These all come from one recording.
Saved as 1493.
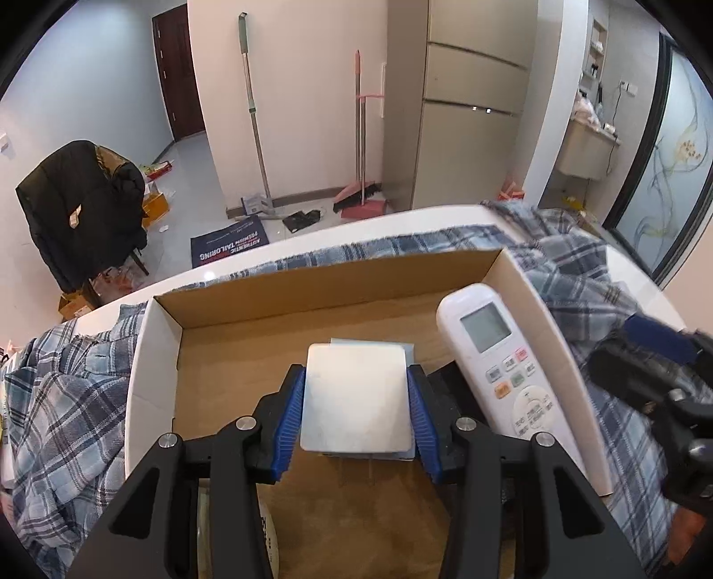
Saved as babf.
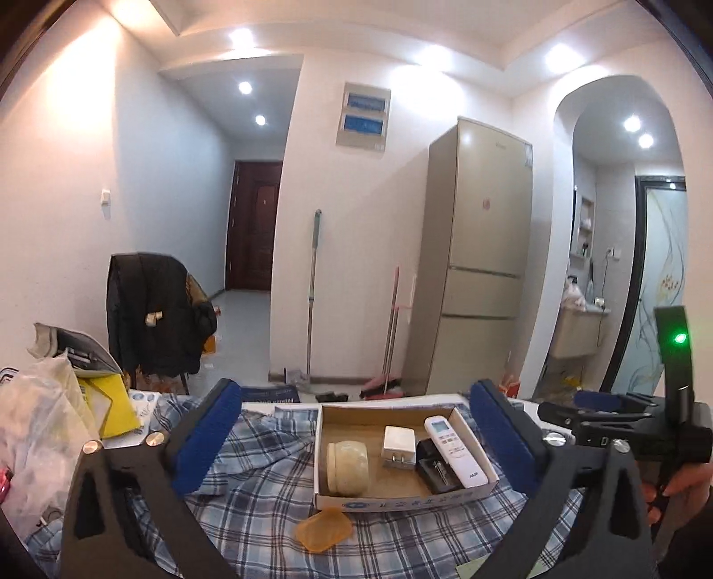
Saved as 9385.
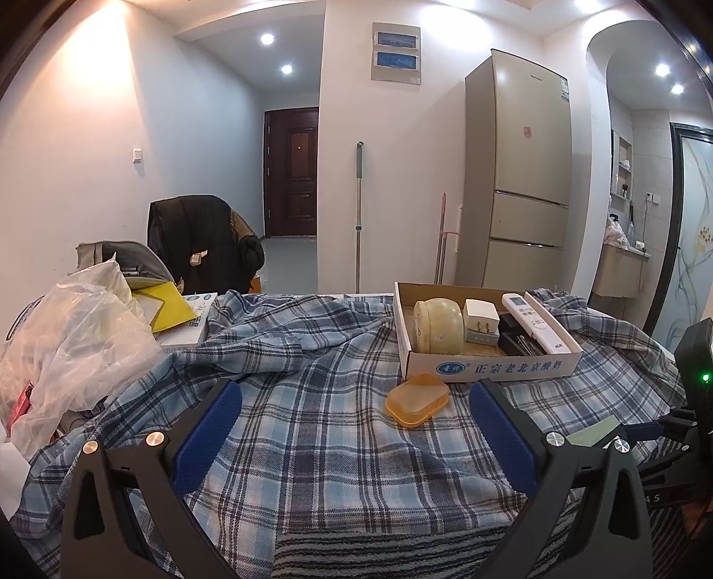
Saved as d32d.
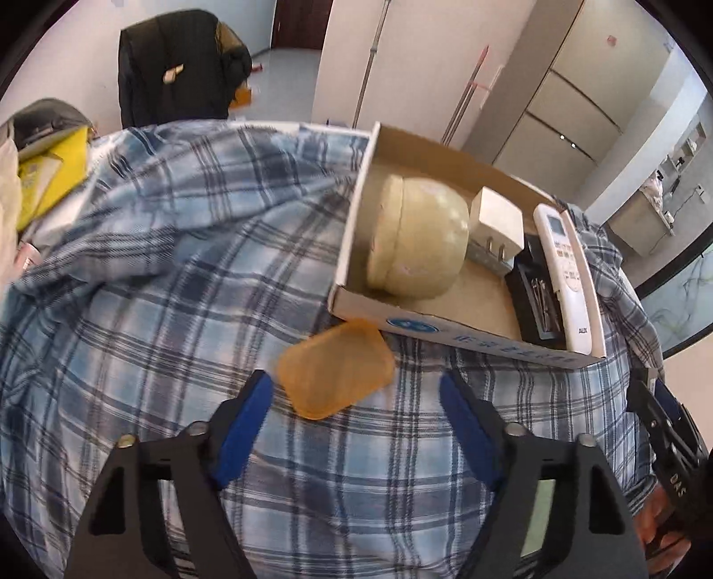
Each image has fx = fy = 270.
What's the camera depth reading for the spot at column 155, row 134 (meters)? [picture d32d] 0.199
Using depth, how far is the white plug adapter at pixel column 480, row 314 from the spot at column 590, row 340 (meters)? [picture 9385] 0.242
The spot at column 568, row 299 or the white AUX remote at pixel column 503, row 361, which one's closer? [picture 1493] white AUX remote at pixel column 503, row 361
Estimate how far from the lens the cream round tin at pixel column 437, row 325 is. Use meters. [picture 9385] 0.267
